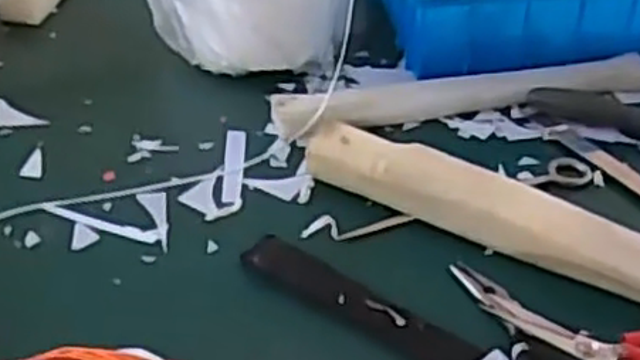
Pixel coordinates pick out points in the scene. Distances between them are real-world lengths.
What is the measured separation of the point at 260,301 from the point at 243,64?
0.767 ft

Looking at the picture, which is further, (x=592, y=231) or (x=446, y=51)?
(x=446, y=51)

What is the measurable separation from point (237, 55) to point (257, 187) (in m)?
0.131

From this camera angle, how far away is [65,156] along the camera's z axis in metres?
0.630

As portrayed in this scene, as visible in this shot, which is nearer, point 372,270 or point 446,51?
point 372,270

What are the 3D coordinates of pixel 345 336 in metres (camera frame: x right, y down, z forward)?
(0.014, 0.084, 0.494)

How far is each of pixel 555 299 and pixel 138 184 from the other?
275 millimetres

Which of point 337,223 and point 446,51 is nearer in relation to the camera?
point 337,223

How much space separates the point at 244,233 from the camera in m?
0.568

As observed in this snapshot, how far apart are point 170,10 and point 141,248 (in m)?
0.223

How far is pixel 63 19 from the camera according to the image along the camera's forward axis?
2.549 feet

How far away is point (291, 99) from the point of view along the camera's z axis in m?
0.652

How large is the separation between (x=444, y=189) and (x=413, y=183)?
2.1cm

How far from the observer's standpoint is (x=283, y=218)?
57.9 centimetres

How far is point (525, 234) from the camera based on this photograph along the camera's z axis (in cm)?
52.8

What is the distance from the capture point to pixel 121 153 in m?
0.632

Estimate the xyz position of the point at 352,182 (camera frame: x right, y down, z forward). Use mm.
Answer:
(21, 1, 583)

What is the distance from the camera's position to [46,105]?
67.8cm

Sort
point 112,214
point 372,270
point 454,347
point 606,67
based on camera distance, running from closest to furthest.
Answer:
point 454,347 < point 372,270 < point 112,214 < point 606,67

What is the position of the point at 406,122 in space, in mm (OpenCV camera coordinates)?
(63, -42, 663)

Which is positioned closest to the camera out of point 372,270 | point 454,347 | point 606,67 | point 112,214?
point 454,347

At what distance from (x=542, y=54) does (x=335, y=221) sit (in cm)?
24.3

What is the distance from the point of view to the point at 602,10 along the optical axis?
26.79 inches
